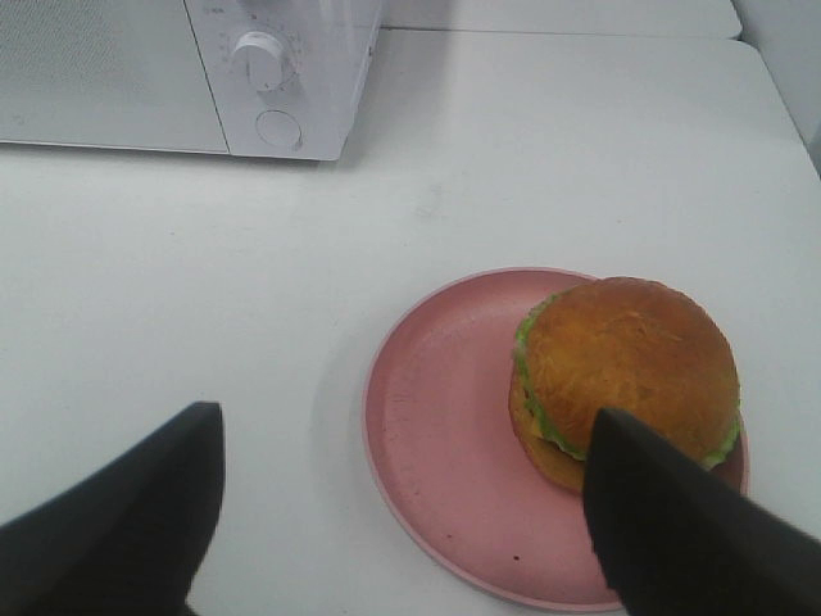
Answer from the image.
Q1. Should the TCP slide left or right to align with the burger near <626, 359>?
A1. Right.

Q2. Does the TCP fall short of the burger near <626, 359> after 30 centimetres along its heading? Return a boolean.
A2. False

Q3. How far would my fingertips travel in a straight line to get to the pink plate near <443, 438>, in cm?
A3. About 25.4 centimetres.

